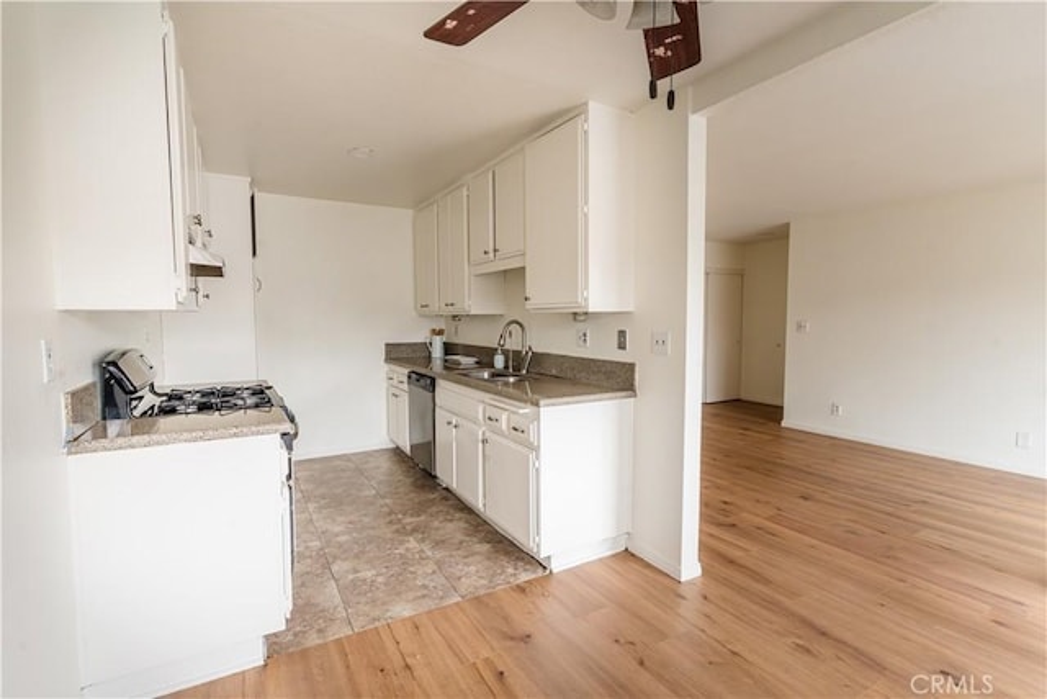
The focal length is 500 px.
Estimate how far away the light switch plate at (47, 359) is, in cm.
142.6
